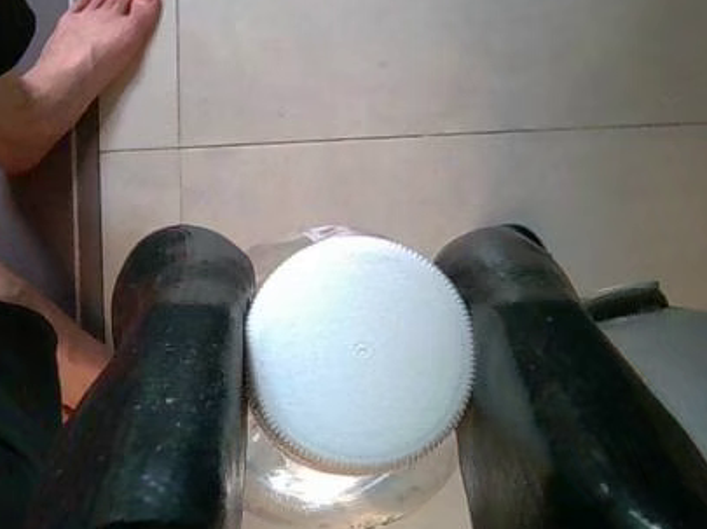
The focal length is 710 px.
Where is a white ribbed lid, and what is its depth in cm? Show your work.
Location: (358, 341)
Opposite edges: (359, 236), (359, 472)
Size in the image = 472 - 236 = 236 px
Actual size ≈ 2.7 cm
Depth = focal length × actual size / size in the image = 710 × 2.7 / 236 = 8.1 cm
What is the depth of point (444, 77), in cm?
64.5
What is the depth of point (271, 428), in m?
0.077
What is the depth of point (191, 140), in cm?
69.2
